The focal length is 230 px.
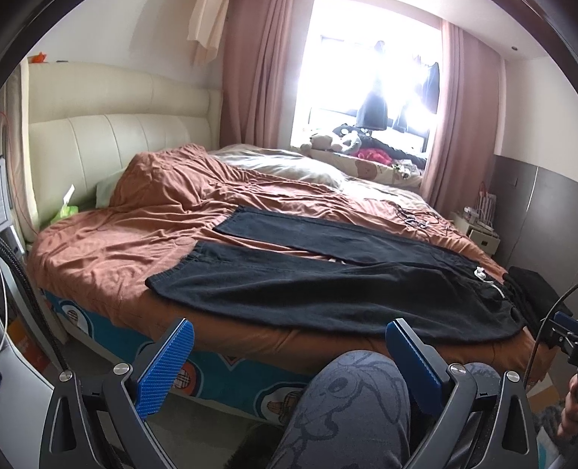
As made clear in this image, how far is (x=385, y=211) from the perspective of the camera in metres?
1.040

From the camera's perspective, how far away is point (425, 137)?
2.271 m

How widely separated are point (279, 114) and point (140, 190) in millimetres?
1417

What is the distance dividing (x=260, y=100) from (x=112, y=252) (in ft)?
5.444

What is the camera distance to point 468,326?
35.2cm

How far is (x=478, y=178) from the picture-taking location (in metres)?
1.521

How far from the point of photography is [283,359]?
31.7 centimetres

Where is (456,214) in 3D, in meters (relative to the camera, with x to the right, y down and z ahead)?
(1.453, -0.203, 1.623)

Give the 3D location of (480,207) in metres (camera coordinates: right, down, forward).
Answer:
(1.679, -0.274, 1.511)

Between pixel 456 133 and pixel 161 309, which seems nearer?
pixel 161 309

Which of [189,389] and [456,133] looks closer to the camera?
[189,389]

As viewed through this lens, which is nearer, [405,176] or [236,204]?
[236,204]

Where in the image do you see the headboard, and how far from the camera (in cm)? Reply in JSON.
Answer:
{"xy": [109, 142], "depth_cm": 71.0}

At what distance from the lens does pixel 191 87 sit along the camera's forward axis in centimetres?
128.7

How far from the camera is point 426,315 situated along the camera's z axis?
15.61 inches

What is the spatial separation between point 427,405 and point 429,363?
1.8 cm

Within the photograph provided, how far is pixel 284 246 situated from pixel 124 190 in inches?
24.23

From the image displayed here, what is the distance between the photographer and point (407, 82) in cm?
179.1
